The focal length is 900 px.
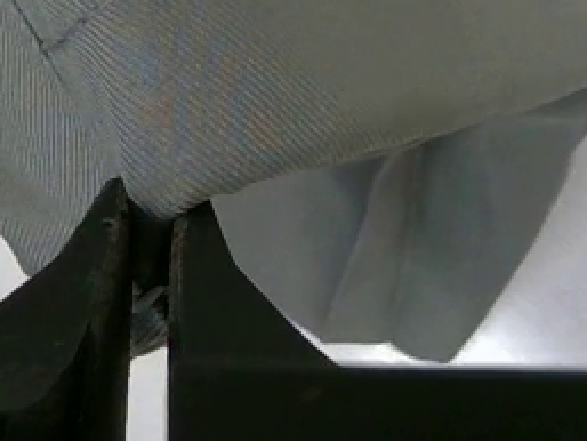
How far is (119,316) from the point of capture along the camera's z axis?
0.294 feet

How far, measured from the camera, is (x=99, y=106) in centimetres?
13.5

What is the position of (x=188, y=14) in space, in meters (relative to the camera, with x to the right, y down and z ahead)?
(-0.017, -0.032, 0.138)

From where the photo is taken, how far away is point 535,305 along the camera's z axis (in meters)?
0.35

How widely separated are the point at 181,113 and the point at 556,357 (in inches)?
10.10

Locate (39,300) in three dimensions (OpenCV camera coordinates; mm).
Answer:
(-26, 8, 93)

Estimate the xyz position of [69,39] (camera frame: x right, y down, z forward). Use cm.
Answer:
(-3.5, -2.8, 13.7)

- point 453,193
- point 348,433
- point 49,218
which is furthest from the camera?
point 453,193

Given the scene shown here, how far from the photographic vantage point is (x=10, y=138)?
0.490 ft

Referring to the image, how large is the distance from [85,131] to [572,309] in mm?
251

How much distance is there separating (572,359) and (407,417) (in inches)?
13.18

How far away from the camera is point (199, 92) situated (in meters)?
0.13

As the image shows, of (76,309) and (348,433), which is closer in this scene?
(348,433)

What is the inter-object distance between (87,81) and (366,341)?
0.24 metres

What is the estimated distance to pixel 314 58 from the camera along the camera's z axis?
14.6cm

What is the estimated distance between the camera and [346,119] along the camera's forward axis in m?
0.14

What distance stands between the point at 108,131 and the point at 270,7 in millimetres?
35

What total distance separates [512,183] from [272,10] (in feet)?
0.64

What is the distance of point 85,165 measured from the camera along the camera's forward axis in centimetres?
13.9

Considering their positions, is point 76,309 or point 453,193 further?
point 453,193

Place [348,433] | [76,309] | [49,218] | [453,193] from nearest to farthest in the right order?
[348,433], [76,309], [49,218], [453,193]

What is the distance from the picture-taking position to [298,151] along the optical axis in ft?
0.45
